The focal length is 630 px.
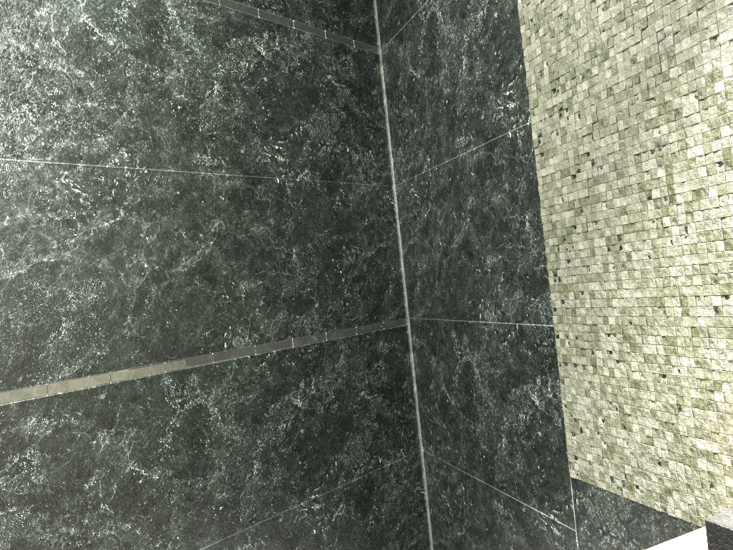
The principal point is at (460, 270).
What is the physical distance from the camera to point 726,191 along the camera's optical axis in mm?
1137

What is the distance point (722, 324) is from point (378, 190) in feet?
5.36

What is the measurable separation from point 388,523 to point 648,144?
1792 mm

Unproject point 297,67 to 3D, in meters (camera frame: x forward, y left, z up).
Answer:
(2.24, 0.58, 0.73)

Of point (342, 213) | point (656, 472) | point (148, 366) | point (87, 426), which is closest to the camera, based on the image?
point (656, 472)

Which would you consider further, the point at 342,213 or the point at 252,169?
the point at 342,213

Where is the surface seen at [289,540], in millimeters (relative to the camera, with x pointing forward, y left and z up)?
(2044, 559, -882)

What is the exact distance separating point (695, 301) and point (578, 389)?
0.47 meters

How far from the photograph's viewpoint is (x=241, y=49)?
2057 mm

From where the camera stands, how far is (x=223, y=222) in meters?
1.95

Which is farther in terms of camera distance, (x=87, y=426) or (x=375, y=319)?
(x=375, y=319)

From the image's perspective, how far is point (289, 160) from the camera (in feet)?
7.14

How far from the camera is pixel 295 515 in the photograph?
2072 mm

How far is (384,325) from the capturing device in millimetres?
2484

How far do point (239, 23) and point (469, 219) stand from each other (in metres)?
1.00

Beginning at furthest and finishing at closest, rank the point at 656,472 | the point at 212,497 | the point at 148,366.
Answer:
the point at 212,497 > the point at 148,366 > the point at 656,472

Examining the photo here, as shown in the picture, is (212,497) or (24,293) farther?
(212,497)

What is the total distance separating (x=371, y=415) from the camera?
2.39 metres

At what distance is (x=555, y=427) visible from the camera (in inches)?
67.3

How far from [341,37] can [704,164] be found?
1.70 metres

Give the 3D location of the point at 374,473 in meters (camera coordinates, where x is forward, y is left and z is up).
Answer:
(2.37, 0.33, -0.77)

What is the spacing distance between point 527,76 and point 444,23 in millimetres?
551

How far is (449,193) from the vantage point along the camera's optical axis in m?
2.15
